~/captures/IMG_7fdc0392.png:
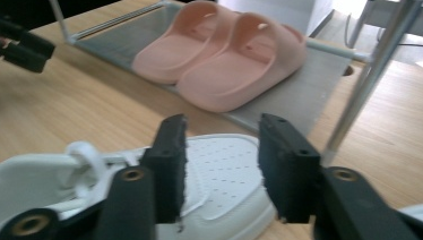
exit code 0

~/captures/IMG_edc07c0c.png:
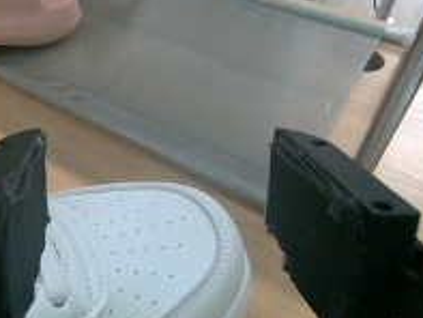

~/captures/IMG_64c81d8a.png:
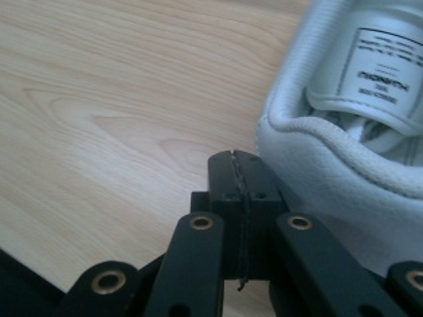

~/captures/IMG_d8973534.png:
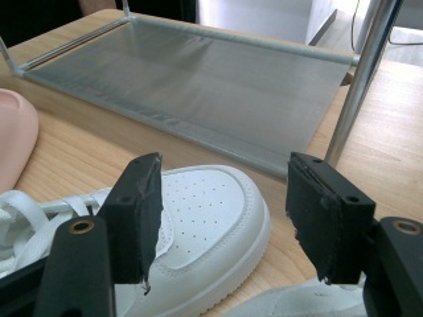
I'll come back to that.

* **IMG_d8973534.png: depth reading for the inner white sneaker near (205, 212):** 7.1 inches
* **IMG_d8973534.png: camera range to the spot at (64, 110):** 14.5 inches
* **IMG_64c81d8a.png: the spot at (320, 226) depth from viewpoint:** 2.8 inches
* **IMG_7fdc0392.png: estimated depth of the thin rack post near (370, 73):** 7.5 inches
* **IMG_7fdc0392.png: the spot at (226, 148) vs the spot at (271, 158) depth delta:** 4.4 inches
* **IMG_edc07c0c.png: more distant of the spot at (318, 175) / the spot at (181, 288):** The spot at (181, 288)
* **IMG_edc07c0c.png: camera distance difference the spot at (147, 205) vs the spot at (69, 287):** 1.8 inches
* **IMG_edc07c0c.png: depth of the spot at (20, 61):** 14.2 inches
